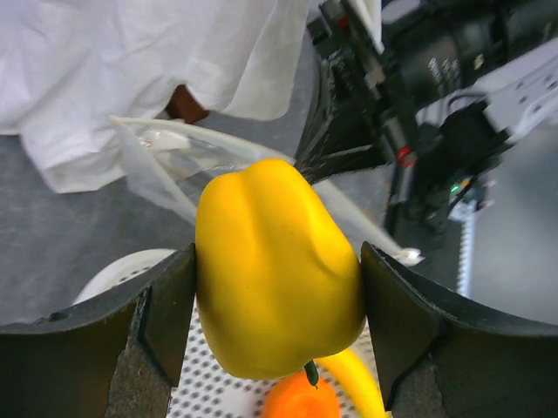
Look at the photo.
Input: Which is farther out, the spot at [442, 38] or the spot at [512, 205]? Reply in plain English.
Output: Between the spot at [442, 38] and the spot at [512, 205], the greater distance from the camera belongs to the spot at [512, 205].
Input: Tell me if the spot at [534, 96] is nearer to the camera than 160mm.
Output: Nope.
Input: The spot at [86, 28] and the spot at [72, 127]: how much farther off is the second one? Reply in plain English.
Output: Along the optical axis, the spot at [72, 127] is offset behind the spot at [86, 28] by 77mm.
